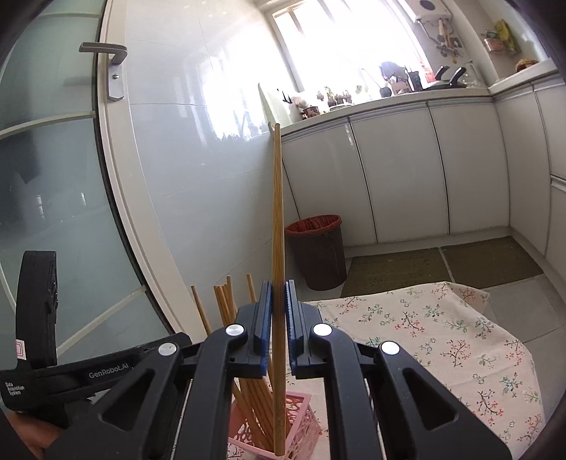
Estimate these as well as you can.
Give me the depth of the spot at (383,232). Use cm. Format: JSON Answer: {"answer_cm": 101.7}
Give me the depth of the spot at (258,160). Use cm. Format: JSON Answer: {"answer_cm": 92.5}
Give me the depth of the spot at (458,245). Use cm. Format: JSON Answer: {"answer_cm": 84.3}
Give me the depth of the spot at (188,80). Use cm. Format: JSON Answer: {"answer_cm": 59.2}
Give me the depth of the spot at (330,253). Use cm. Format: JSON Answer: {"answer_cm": 91.4}
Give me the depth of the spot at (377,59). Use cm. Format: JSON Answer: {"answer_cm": 112.8}
